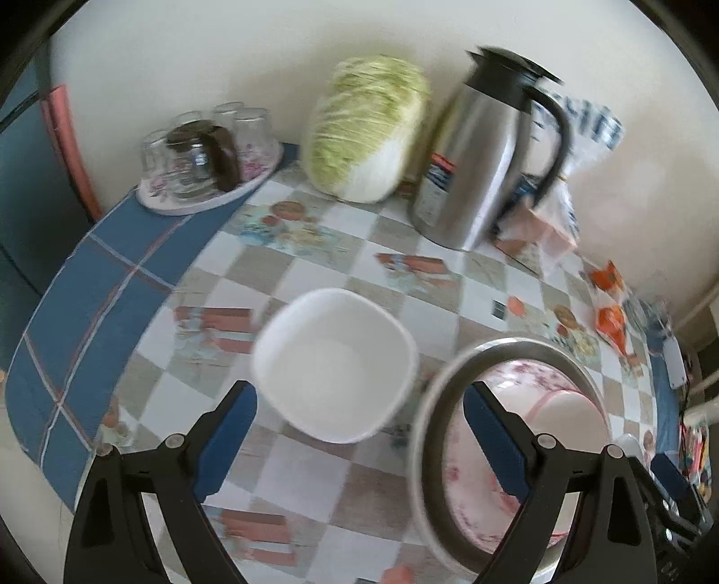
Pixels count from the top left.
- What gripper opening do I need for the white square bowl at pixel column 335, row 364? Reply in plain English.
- The estimated width of the white square bowl at pixel column 335, row 364 is 11.3 cm.
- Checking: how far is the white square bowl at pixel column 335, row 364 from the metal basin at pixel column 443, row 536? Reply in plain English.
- The distance from the white square bowl at pixel column 335, row 364 to the metal basin at pixel column 443, row 536 is 17.7 cm.
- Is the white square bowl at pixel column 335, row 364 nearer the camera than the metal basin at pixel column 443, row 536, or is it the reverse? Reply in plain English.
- For the white square bowl at pixel column 335, row 364 versus the metal basin at pixel column 443, row 536, closer to the camera is the metal basin.
